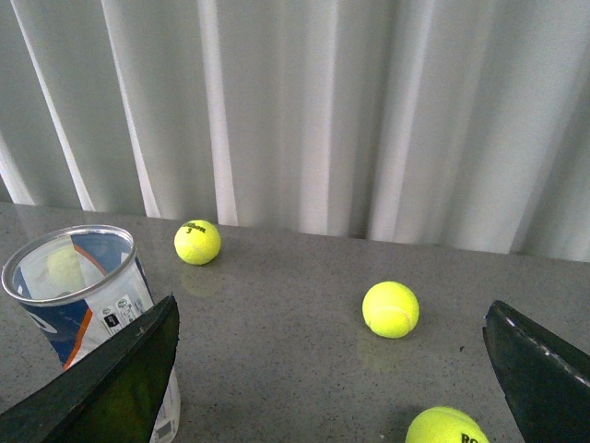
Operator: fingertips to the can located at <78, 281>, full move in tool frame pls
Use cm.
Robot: Left 16.3 centimetres, then down 9.4 centimetres, then forward 12.9 centimetres
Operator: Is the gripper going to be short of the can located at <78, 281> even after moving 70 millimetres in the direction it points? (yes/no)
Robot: Yes
